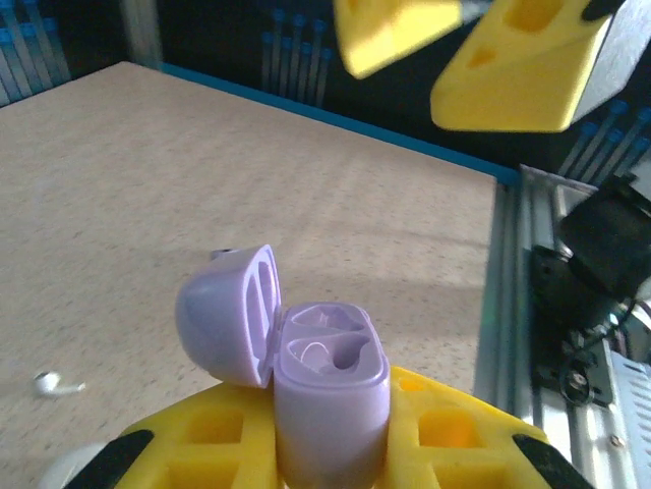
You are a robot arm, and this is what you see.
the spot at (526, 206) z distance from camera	57.0 cm.
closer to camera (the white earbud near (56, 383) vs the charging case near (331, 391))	The charging case.
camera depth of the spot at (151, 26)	73.3 cm.
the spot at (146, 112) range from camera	61.5 cm.
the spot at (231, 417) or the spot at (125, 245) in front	The spot at (231, 417).
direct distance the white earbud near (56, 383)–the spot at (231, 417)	30.2 cm.
